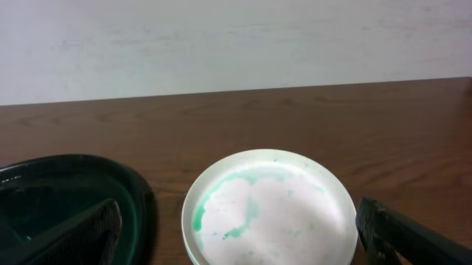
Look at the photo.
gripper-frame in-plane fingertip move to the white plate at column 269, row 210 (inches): 1.6 to the right, 5.2 down
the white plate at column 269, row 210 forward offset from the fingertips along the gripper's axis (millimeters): 148
